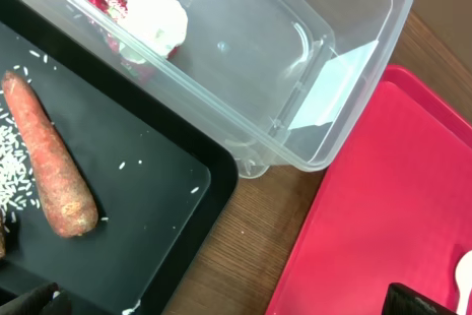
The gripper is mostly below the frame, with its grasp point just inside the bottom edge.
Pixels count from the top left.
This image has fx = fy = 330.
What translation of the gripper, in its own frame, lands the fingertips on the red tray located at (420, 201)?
Right: 0.233 m / down: 0.119 m / forward: 0.271 m
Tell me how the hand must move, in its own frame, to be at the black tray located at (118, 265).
Left: 0.088 m / down: 0.108 m / forward: 0.143 m
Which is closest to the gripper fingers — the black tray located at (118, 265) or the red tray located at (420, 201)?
The black tray
